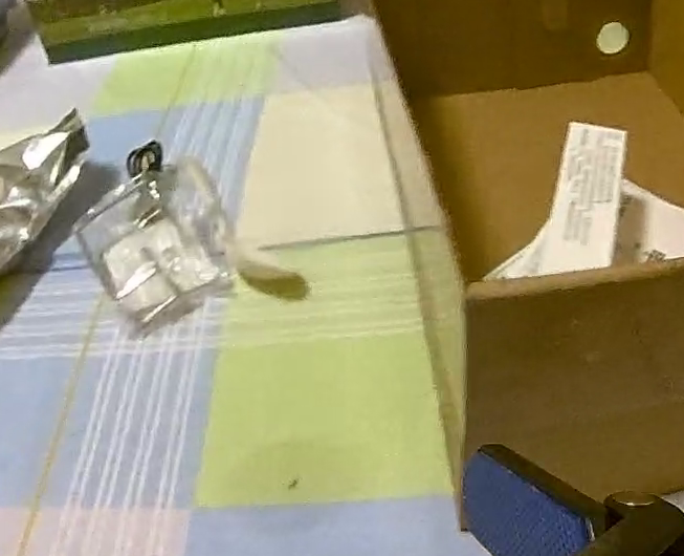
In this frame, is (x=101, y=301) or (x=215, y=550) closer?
(x=215, y=550)

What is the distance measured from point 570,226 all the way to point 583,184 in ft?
0.080

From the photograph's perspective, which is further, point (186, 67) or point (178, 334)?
point (186, 67)

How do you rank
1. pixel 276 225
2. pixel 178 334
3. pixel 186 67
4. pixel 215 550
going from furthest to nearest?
pixel 186 67, pixel 276 225, pixel 178 334, pixel 215 550

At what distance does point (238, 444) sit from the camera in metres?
0.348

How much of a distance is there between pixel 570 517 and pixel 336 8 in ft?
1.988

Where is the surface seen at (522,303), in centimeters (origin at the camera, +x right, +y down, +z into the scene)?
(5.1, 0.7, 21.8)

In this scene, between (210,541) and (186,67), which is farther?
(186,67)

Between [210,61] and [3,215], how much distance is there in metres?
0.251

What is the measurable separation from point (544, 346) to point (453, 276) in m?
0.035

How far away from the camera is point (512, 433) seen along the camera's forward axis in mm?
258

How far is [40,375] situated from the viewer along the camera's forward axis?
1.283 feet

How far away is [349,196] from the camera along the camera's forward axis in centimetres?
47.4

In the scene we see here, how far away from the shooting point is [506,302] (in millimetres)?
218

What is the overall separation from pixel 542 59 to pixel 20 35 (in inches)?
20.62

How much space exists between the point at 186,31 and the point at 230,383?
1.285 feet

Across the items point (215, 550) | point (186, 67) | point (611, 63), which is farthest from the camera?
point (186, 67)

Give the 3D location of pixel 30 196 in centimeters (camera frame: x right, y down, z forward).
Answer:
(-19.5, -5.1, 46.5)

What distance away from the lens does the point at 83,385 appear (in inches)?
15.09

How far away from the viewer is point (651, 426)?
0.263 meters

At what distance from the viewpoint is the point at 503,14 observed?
19.57 inches

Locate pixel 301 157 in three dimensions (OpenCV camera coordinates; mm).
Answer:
(-26, -78, 508)

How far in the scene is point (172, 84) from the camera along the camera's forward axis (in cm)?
60.7
